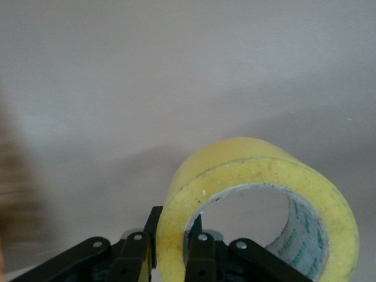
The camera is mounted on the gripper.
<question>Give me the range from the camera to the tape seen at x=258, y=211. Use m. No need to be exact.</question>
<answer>0.34 m</answer>
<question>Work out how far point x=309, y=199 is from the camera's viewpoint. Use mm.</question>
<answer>117 mm</answer>
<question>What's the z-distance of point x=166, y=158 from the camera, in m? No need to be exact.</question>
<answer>0.32 m</answer>
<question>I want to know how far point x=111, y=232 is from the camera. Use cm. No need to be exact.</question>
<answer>32 cm</answer>
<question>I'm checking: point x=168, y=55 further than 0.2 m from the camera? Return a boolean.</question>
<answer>true</answer>
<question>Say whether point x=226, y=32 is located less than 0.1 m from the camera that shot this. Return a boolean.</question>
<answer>false</answer>
